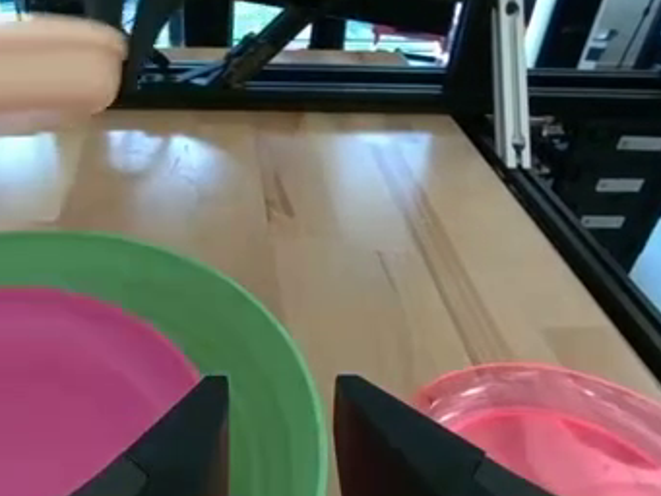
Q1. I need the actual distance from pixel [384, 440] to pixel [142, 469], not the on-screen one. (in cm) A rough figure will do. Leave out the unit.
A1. 3

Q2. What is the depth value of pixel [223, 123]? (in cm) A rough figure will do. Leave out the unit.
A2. 54

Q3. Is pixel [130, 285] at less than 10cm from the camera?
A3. No.

